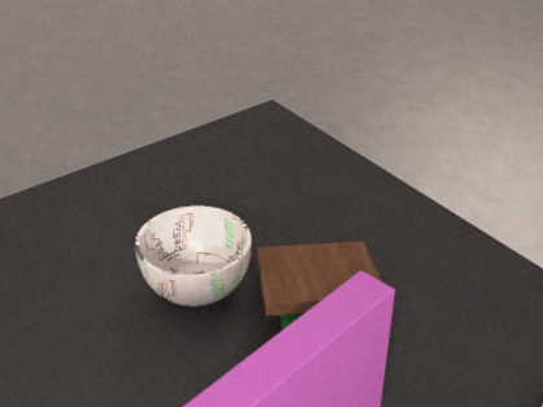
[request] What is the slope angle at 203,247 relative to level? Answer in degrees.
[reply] 55°
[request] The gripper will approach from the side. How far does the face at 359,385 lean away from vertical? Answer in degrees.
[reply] 0°
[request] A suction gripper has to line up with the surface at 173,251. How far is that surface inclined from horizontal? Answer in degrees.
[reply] 57°
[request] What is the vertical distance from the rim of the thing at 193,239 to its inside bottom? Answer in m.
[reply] 0.049m
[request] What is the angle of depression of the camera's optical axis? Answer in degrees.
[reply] 35°
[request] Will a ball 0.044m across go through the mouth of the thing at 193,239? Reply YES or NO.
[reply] YES
